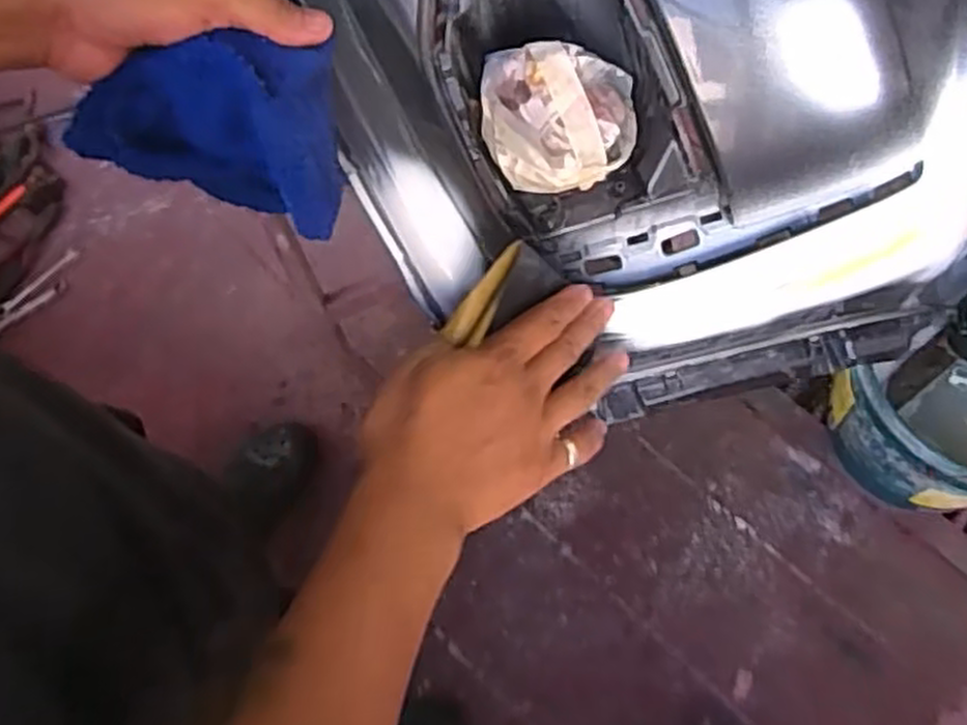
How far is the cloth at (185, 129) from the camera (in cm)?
44.0
